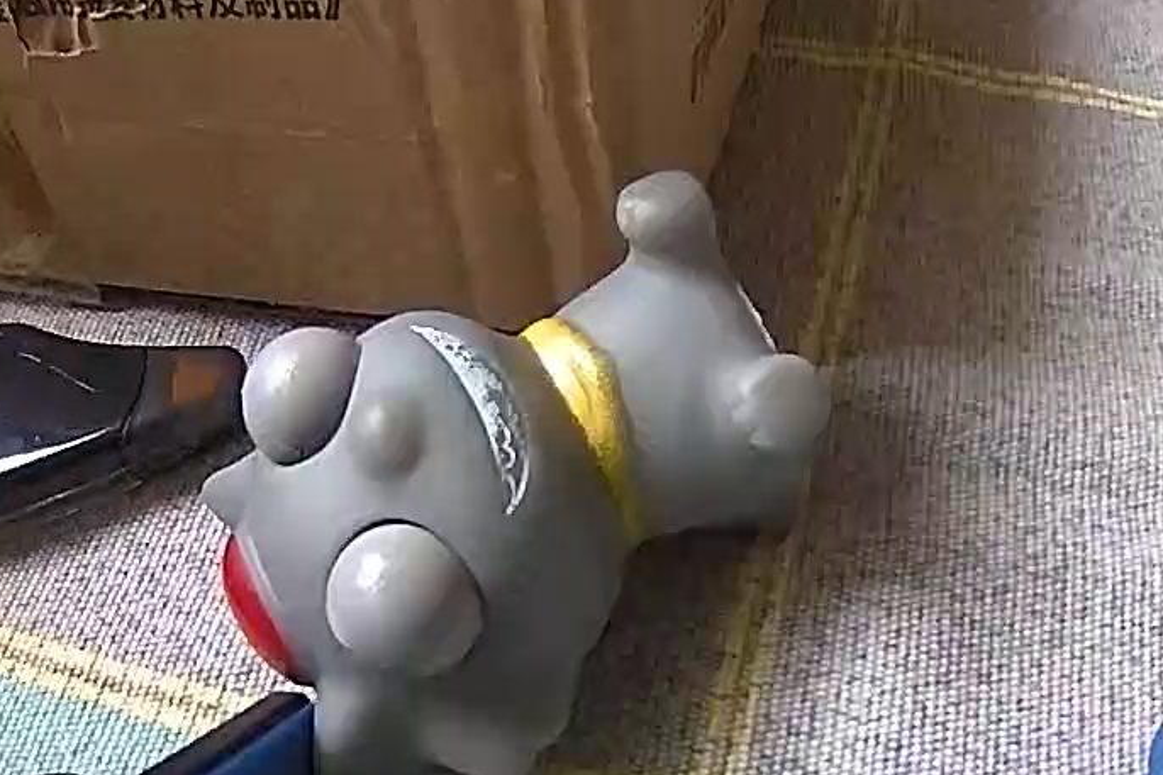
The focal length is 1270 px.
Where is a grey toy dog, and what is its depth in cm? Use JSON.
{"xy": [443, 496], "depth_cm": 13.1}
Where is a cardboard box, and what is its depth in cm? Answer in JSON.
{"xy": [255, 83], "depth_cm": 15.1}
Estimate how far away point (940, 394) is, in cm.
18.7
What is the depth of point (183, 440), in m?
0.172
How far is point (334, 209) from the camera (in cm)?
16.6
